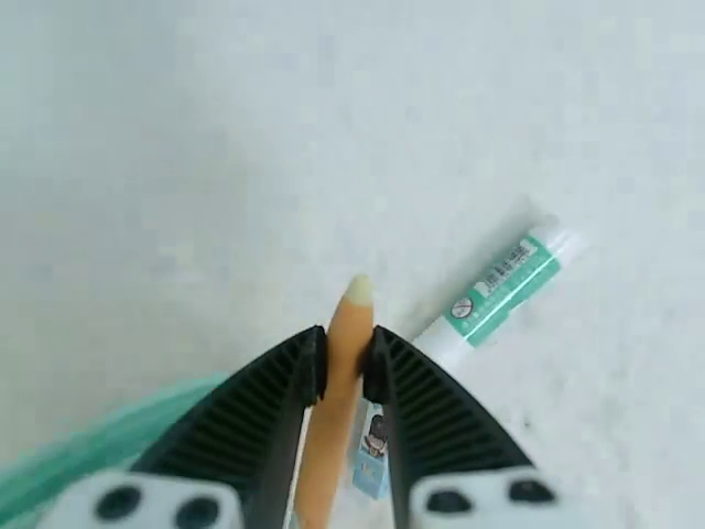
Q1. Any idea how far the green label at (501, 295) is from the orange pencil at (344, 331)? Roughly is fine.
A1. 0.11 m

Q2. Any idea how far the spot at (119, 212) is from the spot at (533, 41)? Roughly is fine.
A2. 0.21 m

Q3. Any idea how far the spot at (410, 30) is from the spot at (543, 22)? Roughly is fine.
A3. 0.06 m

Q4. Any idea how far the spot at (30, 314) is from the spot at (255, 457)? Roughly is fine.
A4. 0.22 m

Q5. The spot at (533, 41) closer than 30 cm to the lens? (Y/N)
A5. Y

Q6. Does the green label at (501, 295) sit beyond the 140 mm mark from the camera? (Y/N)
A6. Y

